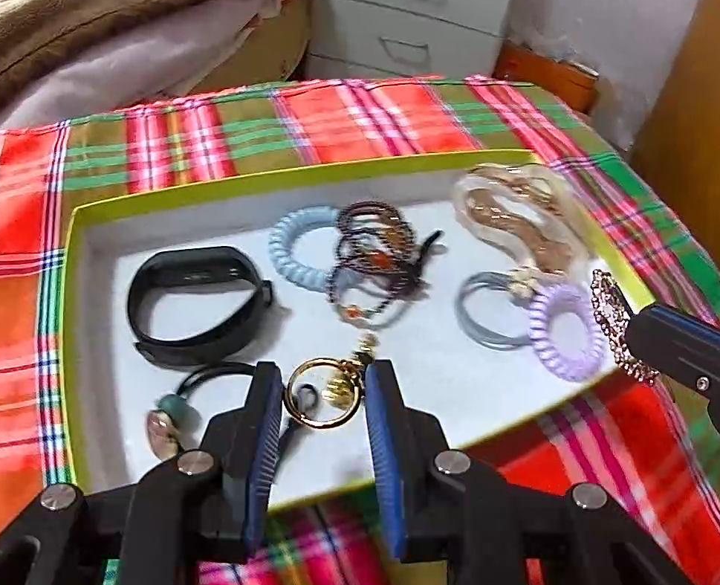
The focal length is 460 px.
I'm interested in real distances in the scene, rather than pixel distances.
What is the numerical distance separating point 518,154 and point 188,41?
0.436m

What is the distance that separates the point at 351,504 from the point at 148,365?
0.330ft

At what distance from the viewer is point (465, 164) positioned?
264 millimetres

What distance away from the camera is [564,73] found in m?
0.976

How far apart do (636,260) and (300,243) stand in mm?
230

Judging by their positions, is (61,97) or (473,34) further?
(473,34)

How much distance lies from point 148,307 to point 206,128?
0.470 feet

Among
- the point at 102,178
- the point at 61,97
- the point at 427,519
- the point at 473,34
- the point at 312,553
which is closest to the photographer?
the point at 427,519

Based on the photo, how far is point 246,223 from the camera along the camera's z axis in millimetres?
229

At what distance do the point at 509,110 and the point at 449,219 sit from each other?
176 mm

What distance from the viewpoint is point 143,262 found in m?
0.190

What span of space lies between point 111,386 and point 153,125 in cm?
19.0

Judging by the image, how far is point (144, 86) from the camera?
17.48 inches

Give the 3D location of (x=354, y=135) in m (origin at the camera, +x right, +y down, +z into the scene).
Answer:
(-0.003, -0.104, 0.293)

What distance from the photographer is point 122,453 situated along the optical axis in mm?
153

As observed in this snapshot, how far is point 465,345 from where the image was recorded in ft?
0.703

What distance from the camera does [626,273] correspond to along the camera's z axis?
0.749 feet

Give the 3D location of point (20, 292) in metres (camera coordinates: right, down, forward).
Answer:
(-0.168, 0.003, 0.182)

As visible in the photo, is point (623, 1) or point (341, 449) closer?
point (341, 449)

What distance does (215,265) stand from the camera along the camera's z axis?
0.649 feet

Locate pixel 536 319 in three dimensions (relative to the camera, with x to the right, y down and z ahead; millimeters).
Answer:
(89, 14, 219)

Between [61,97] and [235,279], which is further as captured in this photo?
[61,97]

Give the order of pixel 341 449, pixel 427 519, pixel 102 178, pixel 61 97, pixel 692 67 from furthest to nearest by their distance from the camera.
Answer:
pixel 692 67
pixel 61 97
pixel 102 178
pixel 341 449
pixel 427 519
